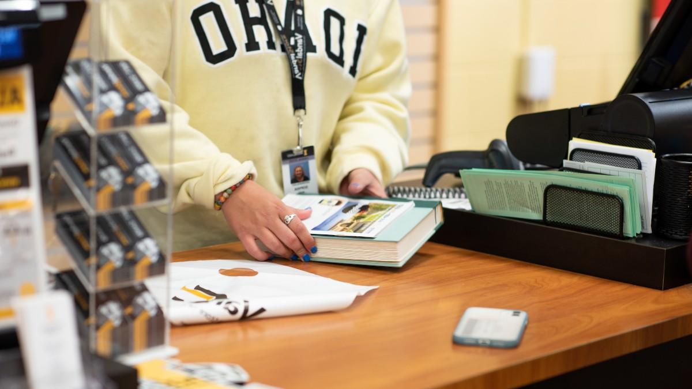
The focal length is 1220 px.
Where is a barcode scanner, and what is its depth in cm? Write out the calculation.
Location: (470, 161)
Edges: (425, 169), (512, 155)
Apparent size = sqrt((512 - 425)^2 + (169 - 155)^2) = 88 px
True size: about 17.7 cm
Depth = focal length * true size / apparent size = 1220 * 17.7 / 88 = 245.4 cm
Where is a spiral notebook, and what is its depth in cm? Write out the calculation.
Location: (432, 195)
Edges: (387, 189), (467, 200)
Apparent size = sqrt((467 - 387)^2 + (200 - 189)^2) = 81 px
True size: about 15.8 cm
Depth = focal length * true size / apparent size = 1220 * 15.8 / 81 = 238.0 cm
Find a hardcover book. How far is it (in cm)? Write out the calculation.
Location: (360, 214)
Edges: (283, 200), (435, 230)
Apparent size = sqrt((435 - 283)^2 + (230 - 200)^2) = 155 px
True size: about 26.1 cm
Depth = focal length * true size / apparent size = 1220 * 26.1 / 155 = 205.4 cm
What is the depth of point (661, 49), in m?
2.145
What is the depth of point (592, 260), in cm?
196.5
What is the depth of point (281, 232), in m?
2.030
